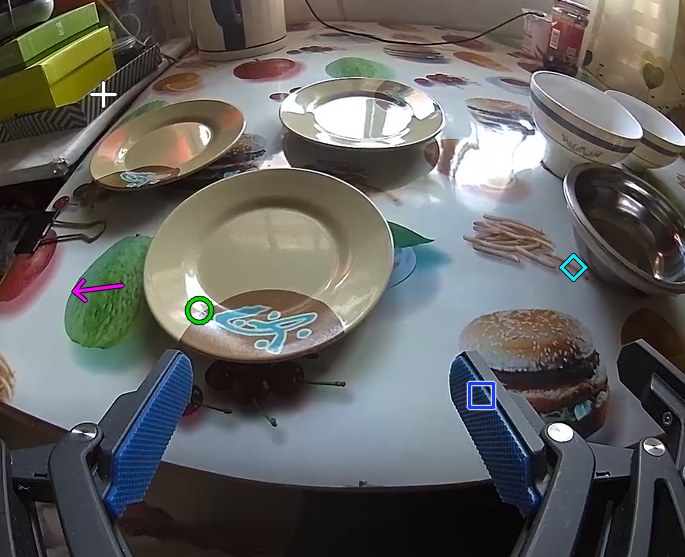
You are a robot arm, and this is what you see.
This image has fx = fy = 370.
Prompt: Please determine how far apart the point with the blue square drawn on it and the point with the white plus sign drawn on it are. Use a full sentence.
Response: Between the point with the blue square drawn on it and the point with the white plus sign drawn on it, the distance is 0.526 metres.

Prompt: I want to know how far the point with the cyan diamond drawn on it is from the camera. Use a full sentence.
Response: The point with the cyan diamond drawn on it has a depth from the camera of 0.221 metres.

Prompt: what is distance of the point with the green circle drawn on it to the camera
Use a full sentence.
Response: Measured from the camera, the point with the green circle drawn on it is 0.191 metres away.

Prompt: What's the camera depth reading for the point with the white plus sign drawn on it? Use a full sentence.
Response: Relative to the camera, the point with the white plus sign drawn on it sits at a depth of 0.373 metres.

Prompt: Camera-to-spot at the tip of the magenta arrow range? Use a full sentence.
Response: The distance between the lens and the spot at the tip of the magenta arrow is 0.204 metres.

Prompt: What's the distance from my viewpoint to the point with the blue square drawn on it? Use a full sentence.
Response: The point with the blue square drawn on it appears at a camera distance of 0.093 metres.

